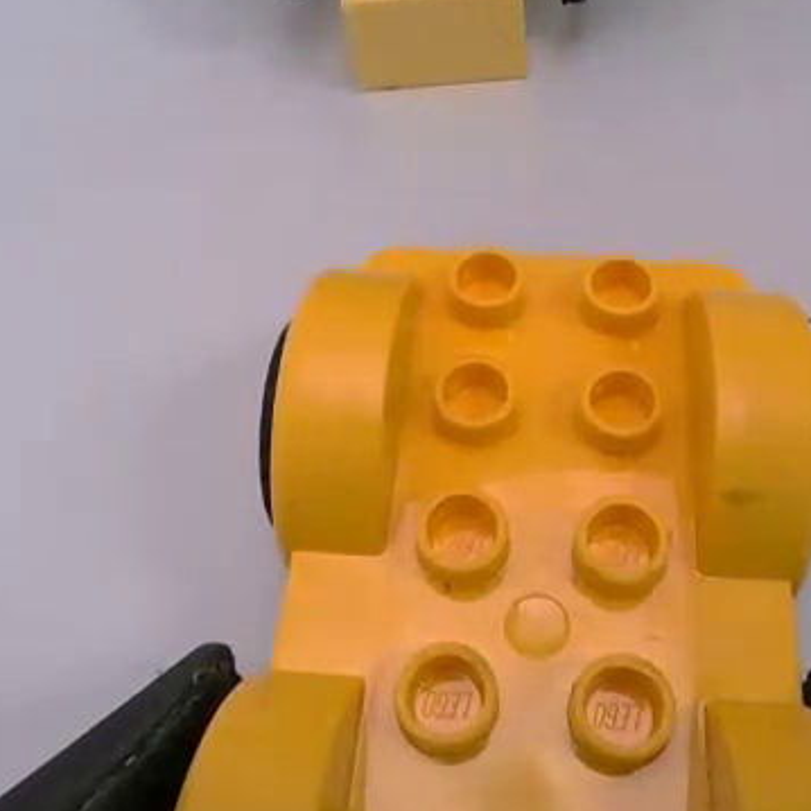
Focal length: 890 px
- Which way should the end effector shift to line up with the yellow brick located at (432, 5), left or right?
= left
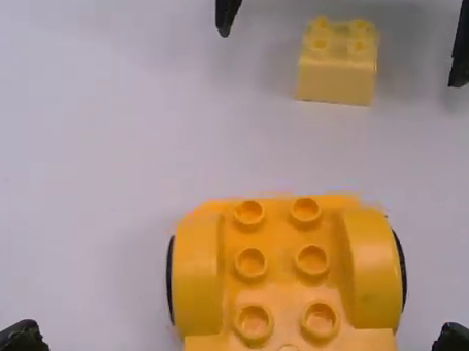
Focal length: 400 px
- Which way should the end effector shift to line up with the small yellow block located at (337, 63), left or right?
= right
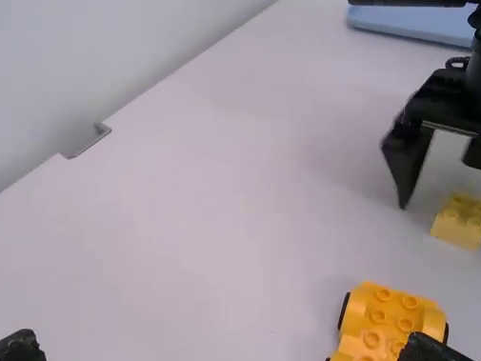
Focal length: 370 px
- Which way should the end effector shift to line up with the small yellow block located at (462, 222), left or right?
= right
